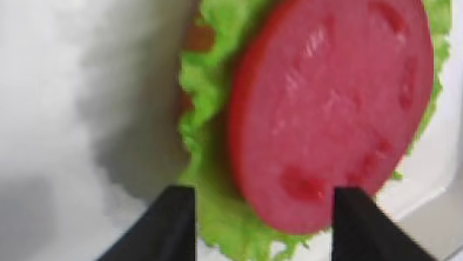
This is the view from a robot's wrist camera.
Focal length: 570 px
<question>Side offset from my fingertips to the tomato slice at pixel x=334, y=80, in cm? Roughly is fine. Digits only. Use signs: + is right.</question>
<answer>2</answer>
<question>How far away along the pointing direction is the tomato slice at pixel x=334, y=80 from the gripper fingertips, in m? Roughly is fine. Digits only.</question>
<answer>0.05</answer>
